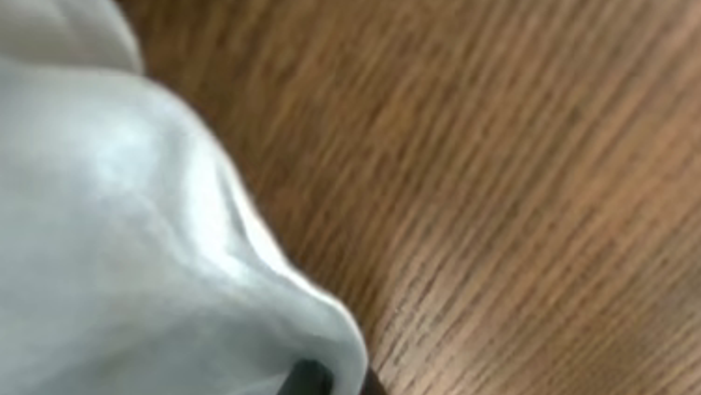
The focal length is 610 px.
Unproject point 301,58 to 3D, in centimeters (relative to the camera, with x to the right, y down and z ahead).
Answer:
(-0.5, -1.5, 6.3)

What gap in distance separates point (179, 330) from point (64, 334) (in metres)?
0.02

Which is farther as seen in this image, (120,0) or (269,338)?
(269,338)

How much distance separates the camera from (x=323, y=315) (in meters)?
0.09

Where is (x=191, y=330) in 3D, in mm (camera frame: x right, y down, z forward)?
(-22, 18, 83)

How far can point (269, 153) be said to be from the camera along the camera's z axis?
7.1 centimetres

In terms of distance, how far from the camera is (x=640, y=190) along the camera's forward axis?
71 mm

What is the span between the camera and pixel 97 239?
7.3cm

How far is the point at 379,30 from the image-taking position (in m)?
0.06

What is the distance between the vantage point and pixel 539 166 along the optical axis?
0.07 metres

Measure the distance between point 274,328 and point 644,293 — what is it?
5.0cm

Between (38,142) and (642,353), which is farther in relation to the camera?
(642,353)

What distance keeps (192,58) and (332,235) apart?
0.094 feet

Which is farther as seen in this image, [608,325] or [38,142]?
[608,325]

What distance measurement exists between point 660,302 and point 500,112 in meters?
0.04

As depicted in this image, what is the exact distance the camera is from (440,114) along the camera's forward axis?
0.217 feet

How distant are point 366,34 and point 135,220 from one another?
3.5 centimetres

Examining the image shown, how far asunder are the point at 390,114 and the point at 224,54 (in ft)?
0.06

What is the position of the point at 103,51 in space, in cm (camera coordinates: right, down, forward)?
(-2.5, -1.5, 6.0)

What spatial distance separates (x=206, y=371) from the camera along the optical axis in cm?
8.8

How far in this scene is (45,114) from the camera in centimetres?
6.3
